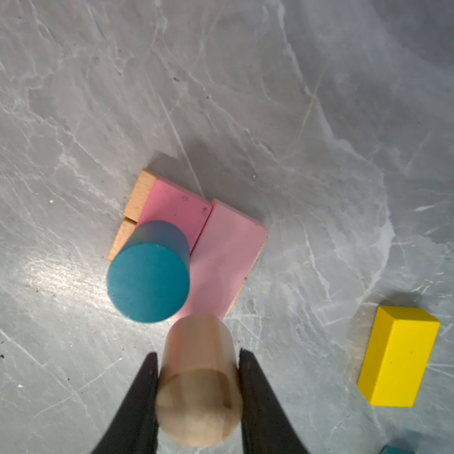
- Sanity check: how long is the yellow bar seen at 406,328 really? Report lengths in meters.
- I'd put the yellow bar seen at 406,328 at 0.063 m.
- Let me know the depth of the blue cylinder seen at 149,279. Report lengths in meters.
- Its depth is about 0.091 m.
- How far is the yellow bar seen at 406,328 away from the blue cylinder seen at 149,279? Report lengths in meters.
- That's roughly 0.162 m.
